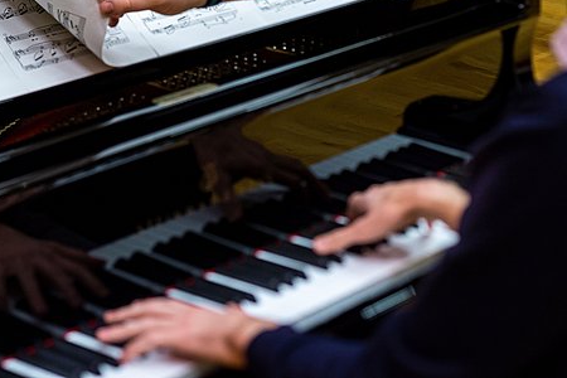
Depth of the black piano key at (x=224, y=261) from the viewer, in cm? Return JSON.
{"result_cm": 106.3}
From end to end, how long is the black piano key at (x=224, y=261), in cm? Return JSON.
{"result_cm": 8.5}
